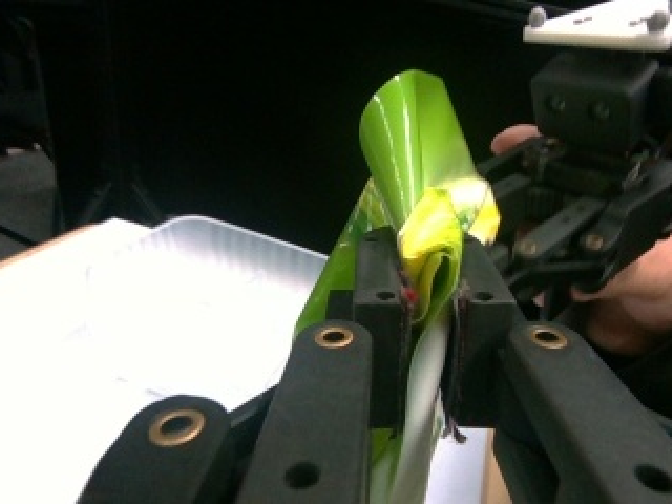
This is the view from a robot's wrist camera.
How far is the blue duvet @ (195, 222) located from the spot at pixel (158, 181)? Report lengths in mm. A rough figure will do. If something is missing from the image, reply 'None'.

None

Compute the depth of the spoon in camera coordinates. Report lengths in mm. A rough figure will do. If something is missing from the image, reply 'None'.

None

